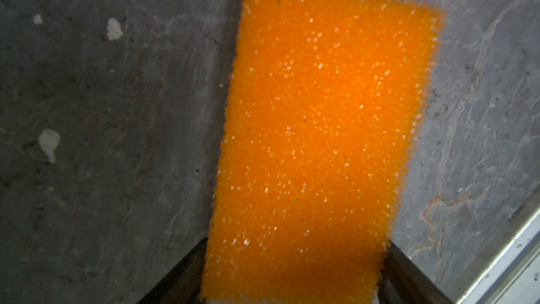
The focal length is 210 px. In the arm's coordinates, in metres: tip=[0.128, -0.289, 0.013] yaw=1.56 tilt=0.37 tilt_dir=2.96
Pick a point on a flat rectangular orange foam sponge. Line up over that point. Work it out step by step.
Flat rectangular orange foam sponge: at (318, 133)
Going straight down, the gripper lands at: (292, 252)
Error right in the picture ≈ 0.008 m
Error up in the picture ≈ 0.052 m
Picture right, in the arm's axes = (cos(yaw), sin(yaw)) = (cos(1.56), sin(1.56)) = (0.011, 1.000)
Picture up, in the arm's axes = (-sin(yaw), cos(yaw)) = (-1.000, 0.011)
Move = error right × picture right + error up × picture up = 0.008 × (0.011, 1.000) + 0.052 × (-1.000, 0.011) = (-0.052, 0.009) m
New position = tip + move = (0.128, -0.289) + (-0.052, 0.009) = (0.076, -0.280) m
Length of the move = √((-0.052)² + 0.009²) = 0.053 m
Lined up already (within 0.02 m)? 0.053 ≥ 0.02, so no
